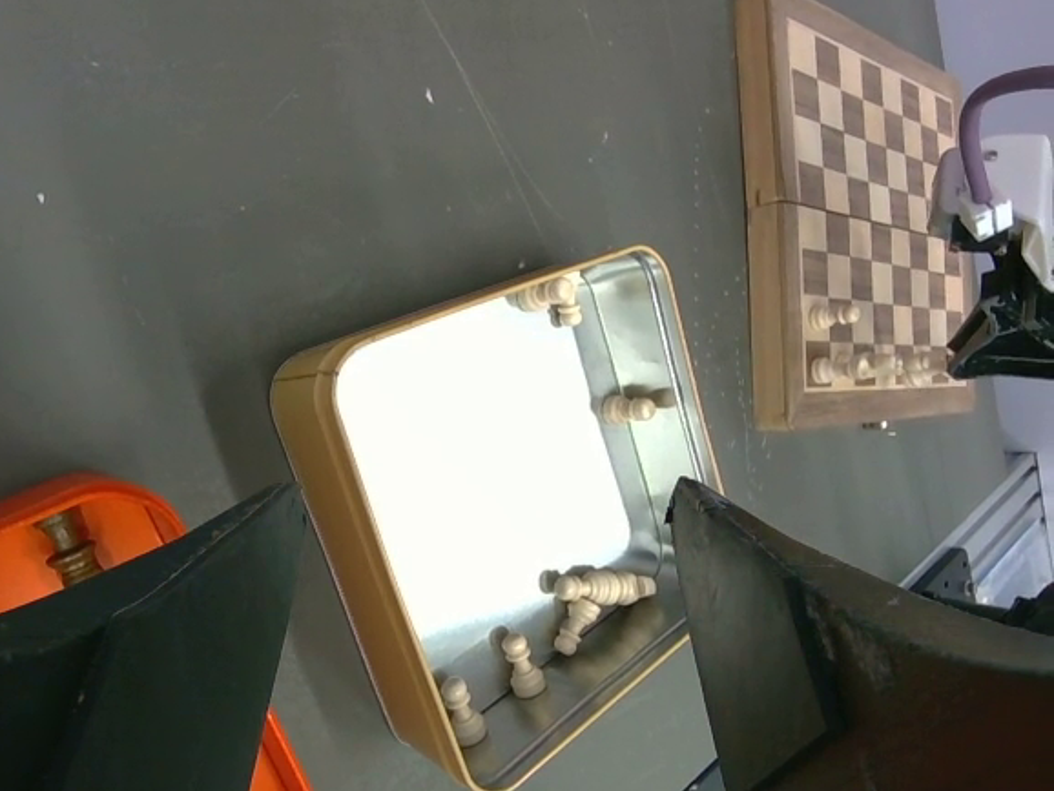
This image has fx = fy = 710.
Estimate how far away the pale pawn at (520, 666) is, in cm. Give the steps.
Physical size ≈ 3.0 cm
Edge pixels: (506, 636), (534, 696)
Size in the image = sqrt((534 - 506)^2 + (696 - 636)^2) = 66 px
Distance = focal length * physical size / size in the image = 710 * 3.0 / 66 = 32.3 cm
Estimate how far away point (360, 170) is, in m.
0.302
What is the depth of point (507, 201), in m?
0.349
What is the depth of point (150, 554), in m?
0.102
